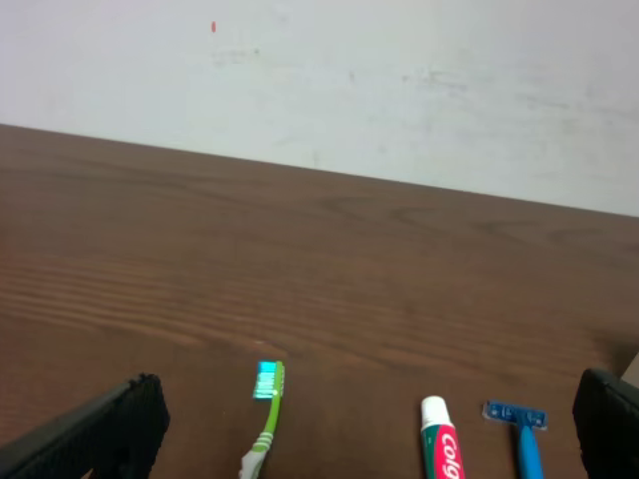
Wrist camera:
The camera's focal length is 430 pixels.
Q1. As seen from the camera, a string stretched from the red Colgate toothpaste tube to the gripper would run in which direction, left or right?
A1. left

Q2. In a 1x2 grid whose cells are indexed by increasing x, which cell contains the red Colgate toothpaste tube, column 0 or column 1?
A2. column 1

